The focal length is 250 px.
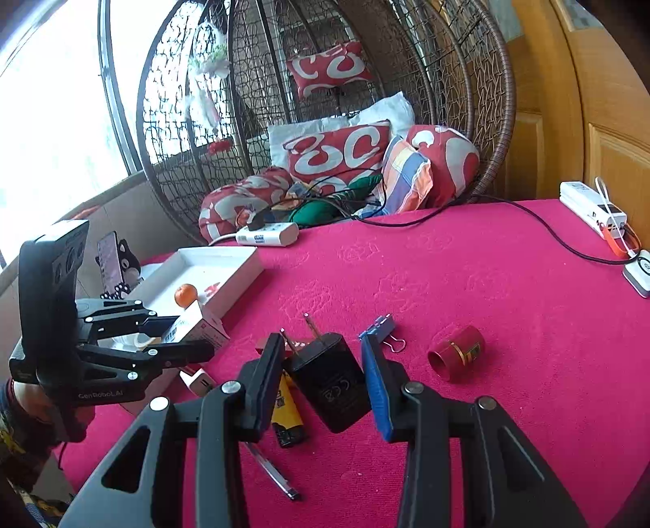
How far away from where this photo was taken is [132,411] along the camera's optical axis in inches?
6.83

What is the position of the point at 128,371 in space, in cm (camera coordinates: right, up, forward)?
(-12.2, -6.2, 11.4)

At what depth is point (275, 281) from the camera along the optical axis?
0.361 m

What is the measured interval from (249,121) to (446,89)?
75.3 cm

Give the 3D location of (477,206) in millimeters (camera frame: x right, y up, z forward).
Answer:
(269, 117, 363)

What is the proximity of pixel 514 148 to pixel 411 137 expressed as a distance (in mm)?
330

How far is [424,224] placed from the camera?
0.368 meters

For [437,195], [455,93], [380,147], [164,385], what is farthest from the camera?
[380,147]

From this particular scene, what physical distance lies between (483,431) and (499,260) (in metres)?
0.271

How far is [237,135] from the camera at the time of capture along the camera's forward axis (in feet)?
2.729

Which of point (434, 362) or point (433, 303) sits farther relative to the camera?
point (433, 303)

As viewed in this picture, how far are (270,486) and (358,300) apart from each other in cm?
21.0

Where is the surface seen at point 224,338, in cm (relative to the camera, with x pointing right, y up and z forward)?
(-7.5, -5.0, 17.7)

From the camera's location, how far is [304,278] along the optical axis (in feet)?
1.142

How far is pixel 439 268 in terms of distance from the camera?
0.920 feet

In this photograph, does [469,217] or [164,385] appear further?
[469,217]

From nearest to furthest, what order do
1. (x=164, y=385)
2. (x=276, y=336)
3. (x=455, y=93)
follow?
1. (x=276, y=336)
2. (x=164, y=385)
3. (x=455, y=93)

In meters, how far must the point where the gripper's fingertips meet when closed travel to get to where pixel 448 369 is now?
0.101

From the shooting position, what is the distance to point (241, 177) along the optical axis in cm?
85.0

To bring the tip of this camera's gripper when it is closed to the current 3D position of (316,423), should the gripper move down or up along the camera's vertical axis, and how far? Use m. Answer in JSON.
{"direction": "down", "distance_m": 0.083}

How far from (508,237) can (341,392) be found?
1.055ft

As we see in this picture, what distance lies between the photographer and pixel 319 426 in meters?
0.172

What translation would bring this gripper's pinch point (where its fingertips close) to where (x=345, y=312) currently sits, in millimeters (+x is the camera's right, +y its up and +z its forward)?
(25, -5, 142)

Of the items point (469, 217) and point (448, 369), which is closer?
point (448, 369)

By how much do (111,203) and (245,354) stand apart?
0.730 metres

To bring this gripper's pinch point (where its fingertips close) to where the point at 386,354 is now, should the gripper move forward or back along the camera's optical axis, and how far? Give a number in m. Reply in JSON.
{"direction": "forward", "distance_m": 0.080}

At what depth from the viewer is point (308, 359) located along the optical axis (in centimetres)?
10.8
